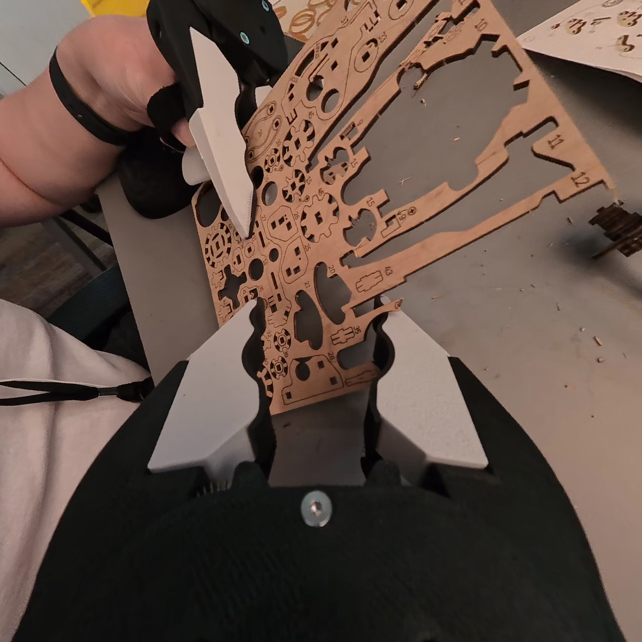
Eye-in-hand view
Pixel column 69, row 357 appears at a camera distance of 26.1 cm.
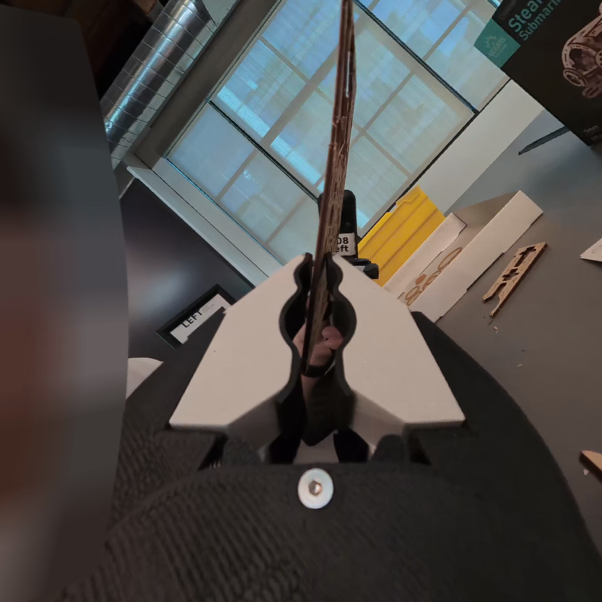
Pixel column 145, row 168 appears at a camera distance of 299.0 cm.
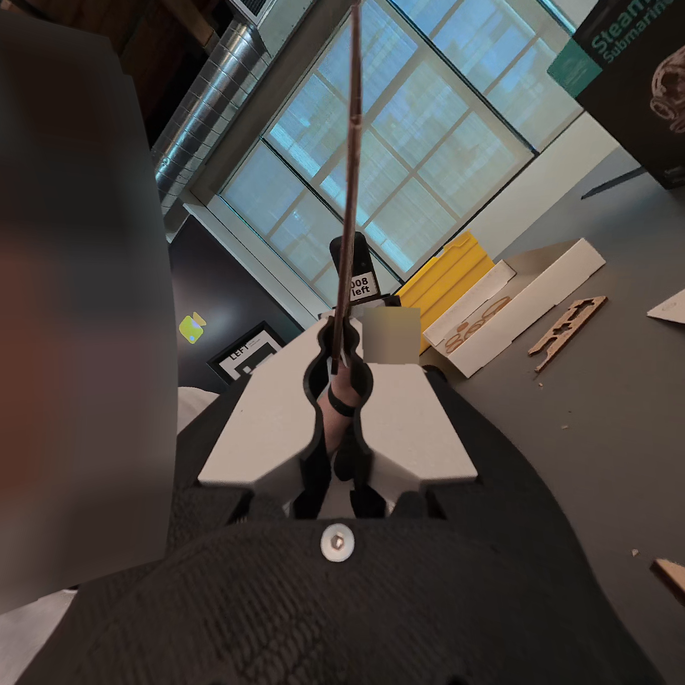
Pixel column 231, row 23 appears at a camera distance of 197.0 cm.
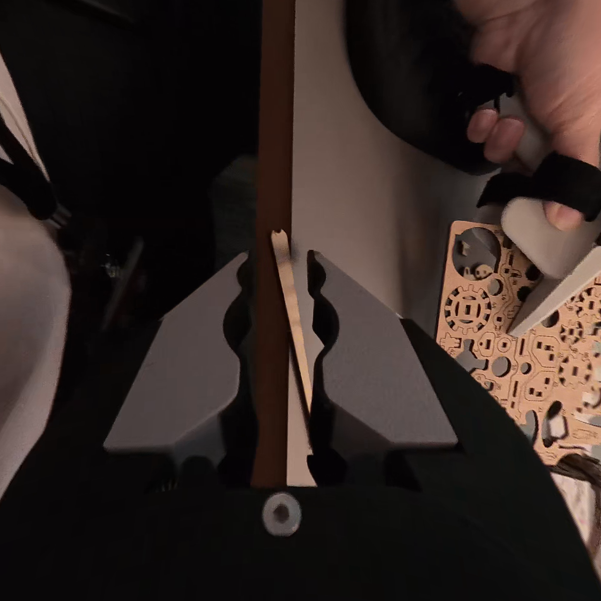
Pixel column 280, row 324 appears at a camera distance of 16.0 cm.
